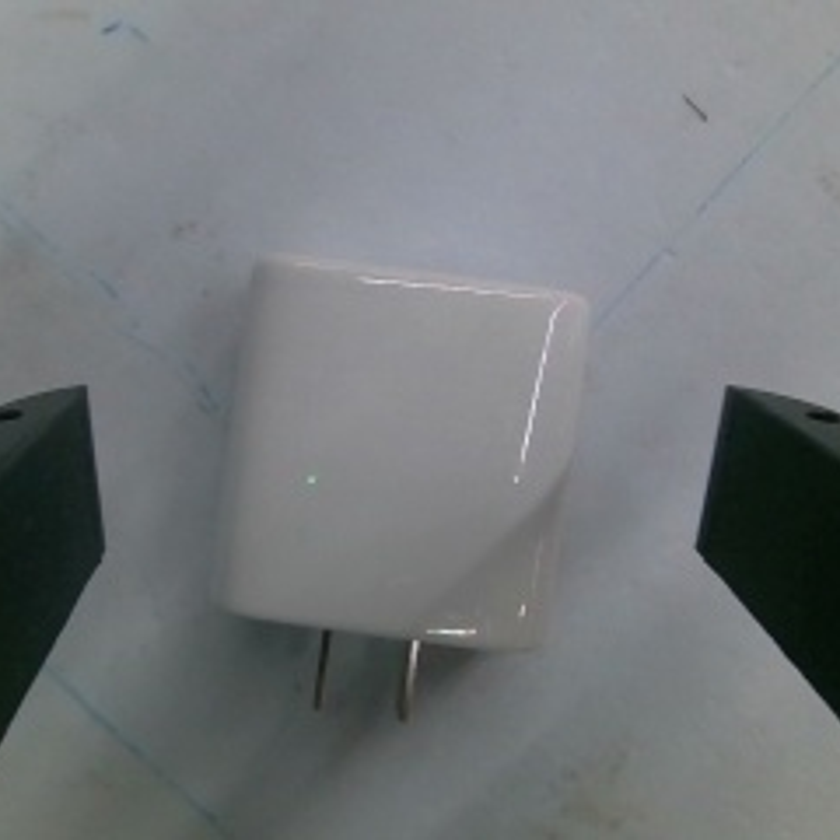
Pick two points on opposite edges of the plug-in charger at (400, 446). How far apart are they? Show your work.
Real size ≈ 4.9 cm
Edges: (376, 635), (423, 274)
Apparent size = sqrt((423 - 376)^2 + (635 - 274)^2) = 364 px
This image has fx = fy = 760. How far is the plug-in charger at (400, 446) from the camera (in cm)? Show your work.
Distance from the camera = focal length * real size / apparent size = 760 * 4.9 / 364 = 10.2 cm
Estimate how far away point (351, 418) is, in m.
0.102
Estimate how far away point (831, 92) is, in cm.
12.4
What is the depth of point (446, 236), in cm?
12.6
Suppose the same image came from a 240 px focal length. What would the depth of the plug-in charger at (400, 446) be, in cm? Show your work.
Distance from the camera = focal length * real size / apparent size = 240 * 4.9 / 364 = 3.2 cm
